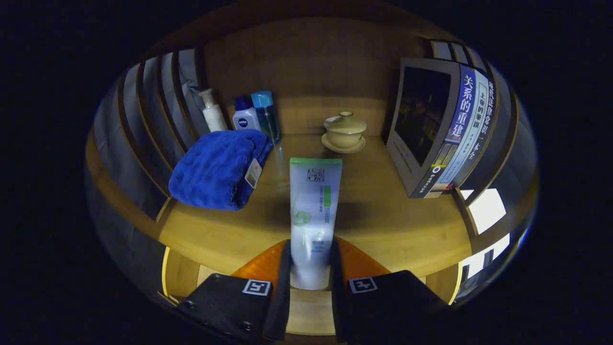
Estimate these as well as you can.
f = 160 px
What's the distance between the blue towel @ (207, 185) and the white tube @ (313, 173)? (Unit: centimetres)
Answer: 19.0 centimetres
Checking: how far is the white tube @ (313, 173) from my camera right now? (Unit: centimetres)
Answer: 10.8 centimetres
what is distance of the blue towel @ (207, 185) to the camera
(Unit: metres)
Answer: 0.206 metres
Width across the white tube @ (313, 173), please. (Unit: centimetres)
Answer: 3.2 centimetres
